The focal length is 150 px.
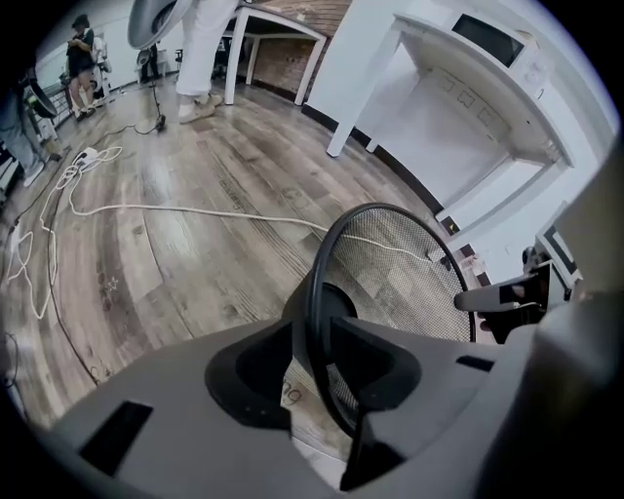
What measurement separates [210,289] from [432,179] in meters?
1.322

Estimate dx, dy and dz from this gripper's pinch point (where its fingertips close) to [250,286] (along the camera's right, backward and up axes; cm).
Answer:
(-14.2, -20.0, -3.3)

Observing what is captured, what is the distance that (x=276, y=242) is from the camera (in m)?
0.384

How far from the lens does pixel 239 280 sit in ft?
1.009

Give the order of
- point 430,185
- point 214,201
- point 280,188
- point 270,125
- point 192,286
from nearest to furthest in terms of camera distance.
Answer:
point 192,286 → point 214,201 → point 280,188 → point 270,125 → point 430,185

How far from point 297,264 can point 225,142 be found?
2.061 ft

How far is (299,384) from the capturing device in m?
0.244

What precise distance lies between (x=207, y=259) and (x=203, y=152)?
1.554 ft

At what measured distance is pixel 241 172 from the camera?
0.459 meters

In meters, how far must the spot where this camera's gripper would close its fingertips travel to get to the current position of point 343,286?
0.297

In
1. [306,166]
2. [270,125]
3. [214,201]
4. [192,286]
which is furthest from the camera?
[270,125]

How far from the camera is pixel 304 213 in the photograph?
0.463 m

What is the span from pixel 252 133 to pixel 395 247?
2.858ft

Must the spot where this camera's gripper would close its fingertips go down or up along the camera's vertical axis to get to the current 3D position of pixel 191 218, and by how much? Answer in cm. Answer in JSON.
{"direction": "up", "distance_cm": 13.0}

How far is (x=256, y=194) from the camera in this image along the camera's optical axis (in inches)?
17.17

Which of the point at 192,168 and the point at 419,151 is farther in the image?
the point at 419,151

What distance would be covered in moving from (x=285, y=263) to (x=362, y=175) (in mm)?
666

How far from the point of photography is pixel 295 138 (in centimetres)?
70.8

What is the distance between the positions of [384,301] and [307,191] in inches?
18.04

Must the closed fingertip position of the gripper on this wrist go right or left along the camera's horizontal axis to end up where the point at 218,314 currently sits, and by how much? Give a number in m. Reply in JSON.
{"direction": "left", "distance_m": 0.196}

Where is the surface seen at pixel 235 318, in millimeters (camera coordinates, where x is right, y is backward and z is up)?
(-154, -269, -147)

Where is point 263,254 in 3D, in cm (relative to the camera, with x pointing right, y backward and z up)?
(-11.5, -35.6, -1.8)

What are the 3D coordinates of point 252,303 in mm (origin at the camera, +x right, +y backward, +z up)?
(-125, -295, -122)

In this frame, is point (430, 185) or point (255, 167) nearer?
point (255, 167)

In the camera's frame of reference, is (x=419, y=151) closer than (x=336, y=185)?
No

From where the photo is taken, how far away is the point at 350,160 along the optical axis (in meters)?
0.784

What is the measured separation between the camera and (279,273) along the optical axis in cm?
34.8
